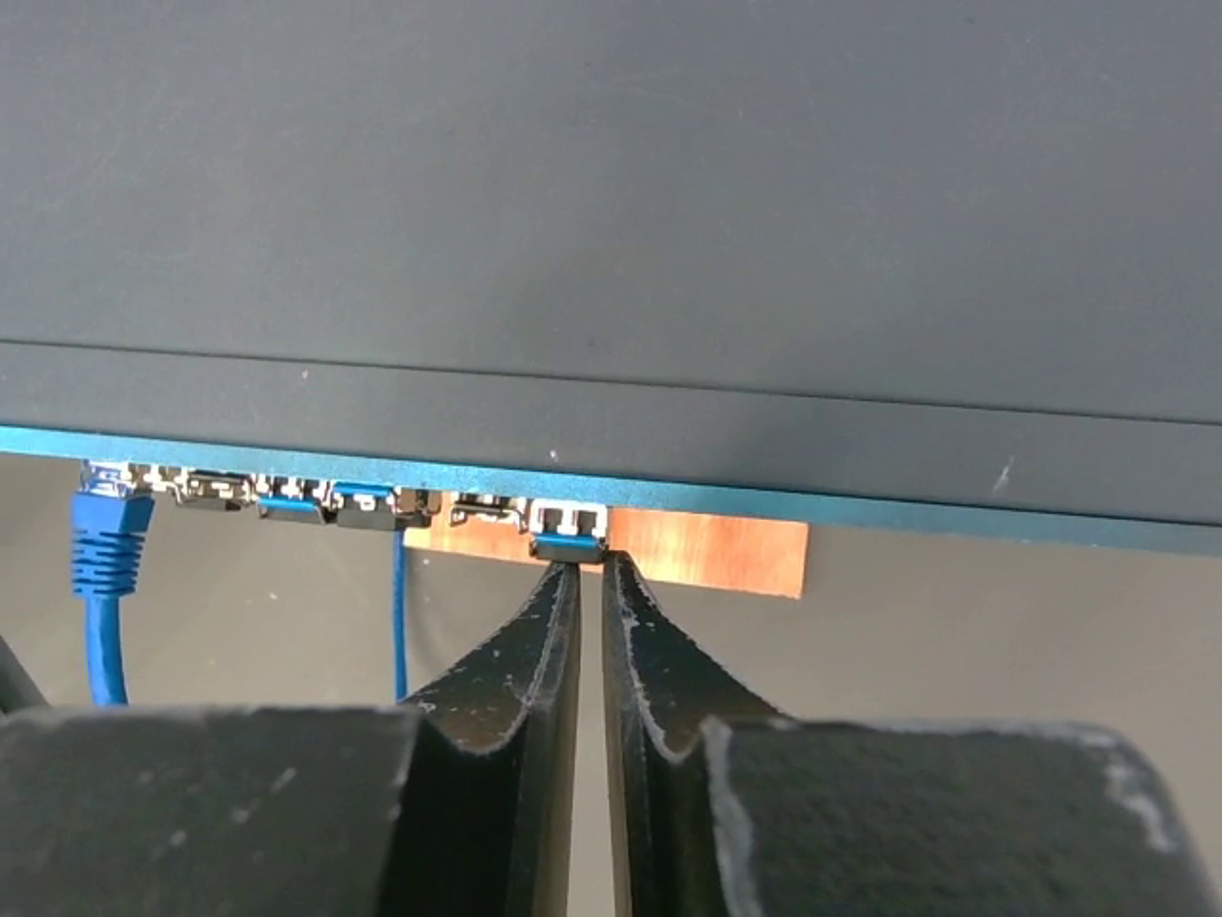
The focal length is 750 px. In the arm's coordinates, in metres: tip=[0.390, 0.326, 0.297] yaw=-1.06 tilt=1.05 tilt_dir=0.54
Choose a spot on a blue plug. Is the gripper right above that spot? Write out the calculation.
Blue plug: at (113, 537)
Going straight down, the gripper lands at: (592, 566)
Gap right in the image: about -0.103 m
Gap up in the image: about 0.005 m
Image right, in the arm's axes = (cos(yaw), sin(yaw)) = (cos(-1.06), sin(-1.06)) = (0.489, -0.872)
Image up, in the arm's axes = (-sin(yaw), cos(yaw)) = (0.872, 0.489)
Move = gap right * image right + gap up * image up = -0.103 * (0.489, -0.872) + 0.005 * (0.872, 0.489) = (-0.046, 0.092) m
New position = tip + move = (0.390, 0.326) + (-0.046, 0.092) = (0.344, 0.418) m
Distance to move = sqrt((-0.046)^2 + 0.092^2) = 0.103 m
Lined up (within 0.02 m)? 0.103 >= 0.02, so no
